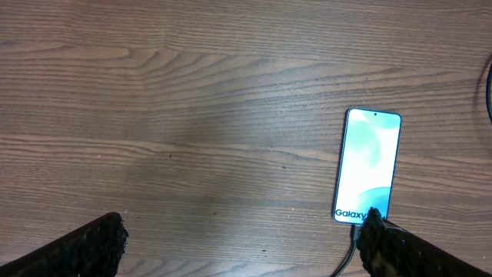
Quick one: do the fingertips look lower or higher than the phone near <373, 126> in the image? Lower.
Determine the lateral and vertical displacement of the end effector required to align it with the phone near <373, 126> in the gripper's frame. 0.173 m right, 0.062 m down.
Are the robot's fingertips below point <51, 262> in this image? No.
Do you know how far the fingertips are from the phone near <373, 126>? Roughly 0.303 m.
